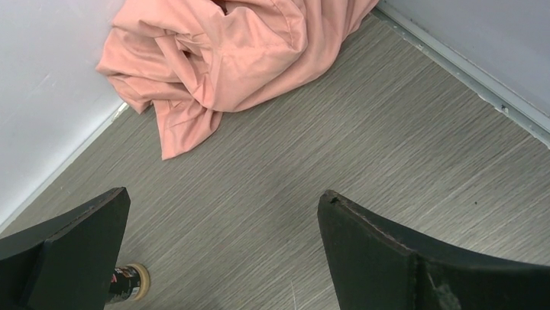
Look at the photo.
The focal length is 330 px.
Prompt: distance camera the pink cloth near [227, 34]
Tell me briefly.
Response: The pink cloth sits about 292mm away.

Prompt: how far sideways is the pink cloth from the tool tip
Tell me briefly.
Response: Best guess: 4mm right.

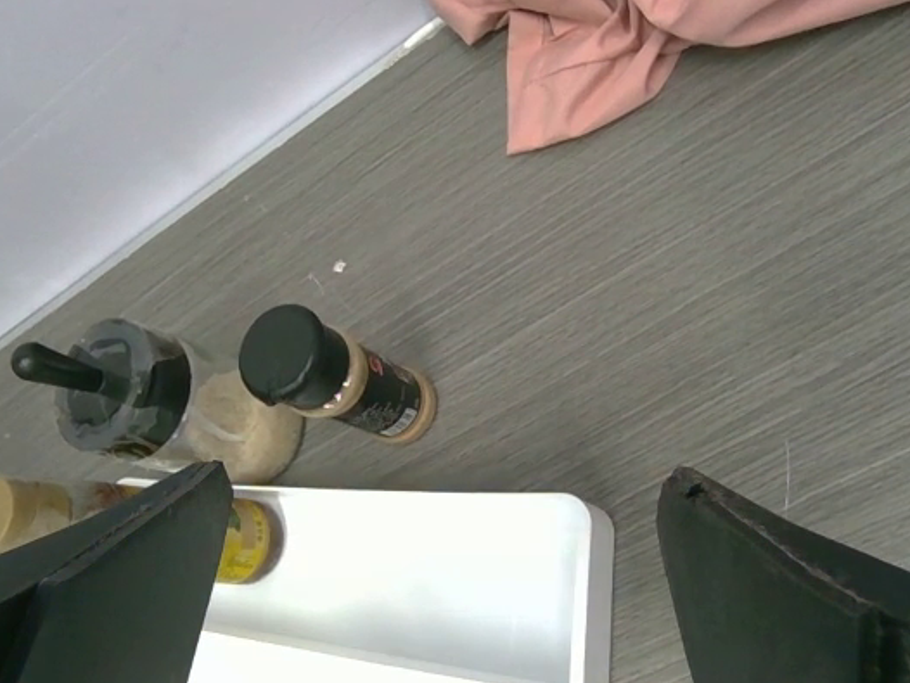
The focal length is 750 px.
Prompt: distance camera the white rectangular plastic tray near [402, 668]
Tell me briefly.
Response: The white rectangular plastic tray sits about 334mm away.

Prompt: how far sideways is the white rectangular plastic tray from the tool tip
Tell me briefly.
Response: Best guess: 19mm left.

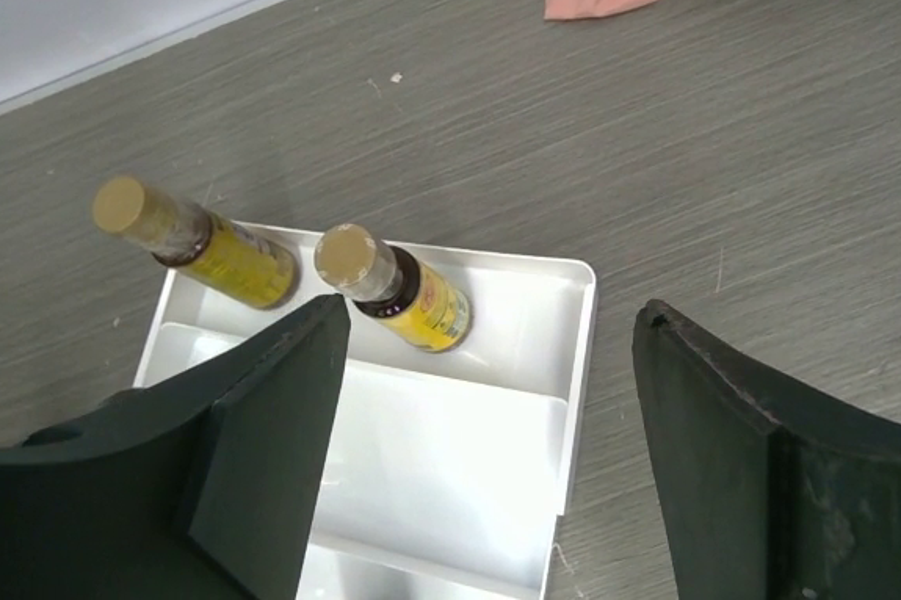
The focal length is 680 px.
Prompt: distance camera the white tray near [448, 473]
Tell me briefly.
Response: The white tray sits about 396mm away.

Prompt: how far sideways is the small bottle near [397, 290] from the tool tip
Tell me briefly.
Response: Best guess: 44mm left.

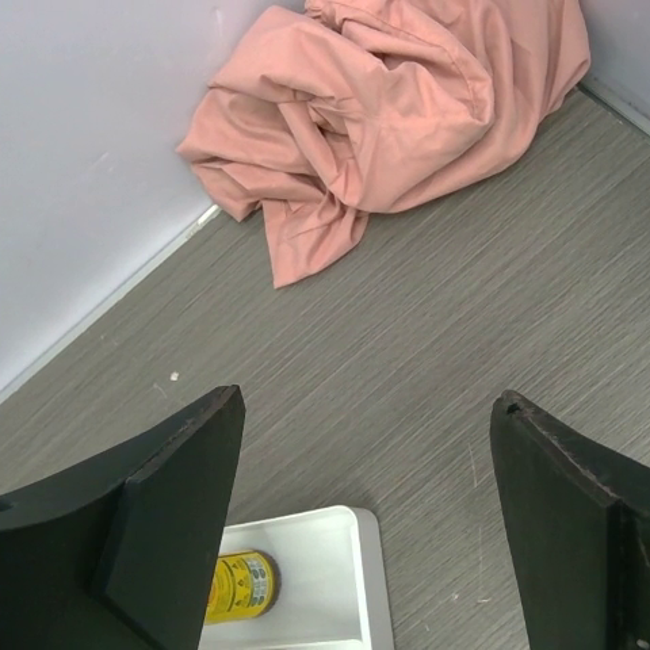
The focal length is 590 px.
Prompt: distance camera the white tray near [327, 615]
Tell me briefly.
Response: The white tray sits about 384mm away.

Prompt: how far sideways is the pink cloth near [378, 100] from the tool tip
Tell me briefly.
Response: Best guess: 7mm right.

